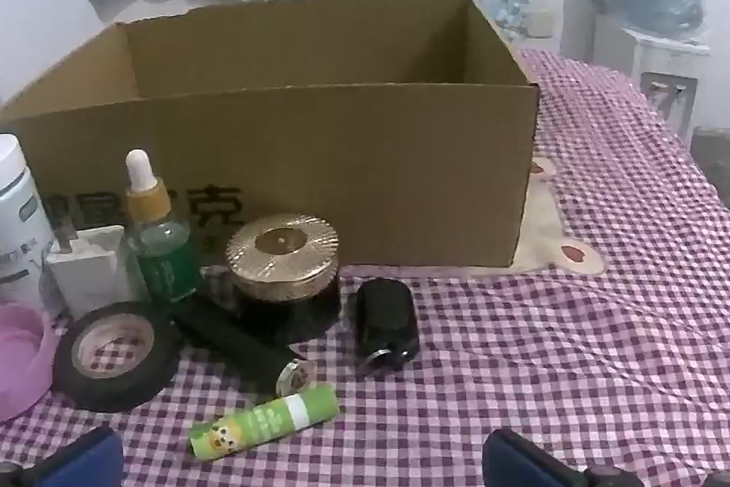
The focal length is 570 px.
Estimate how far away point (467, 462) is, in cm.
25.3
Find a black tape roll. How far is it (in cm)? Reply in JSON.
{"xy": [97, 386], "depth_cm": 28.8}
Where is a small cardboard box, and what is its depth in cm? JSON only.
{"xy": [388, 116], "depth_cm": 28.0}
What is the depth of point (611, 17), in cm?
123.9
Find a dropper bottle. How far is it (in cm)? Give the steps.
Location: (161, 239)
Edges: (126, 238), (176, 216)
Size in pixels = sqrt((176 - 126)^2 + (238 - 216)^2) = 55 px
Actual size: about 3.0 cm
Distance from the camera = focal length * actual size / size in pixels = 570 * 3.0 / 55 = 31.1 cm
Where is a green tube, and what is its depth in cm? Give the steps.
Location: (249, 427)
Edges: (190, 446), (337, 399)
Size in pixels = sqrt((337 - 190)^2 + (446 - 399)^2) = 154 px
Actual size: about 7.3 cm
Distance from the camera = focal length * actual size / size in pixels = 570 * 7.3 / 154 = 27.0 cm
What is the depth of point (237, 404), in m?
0.289
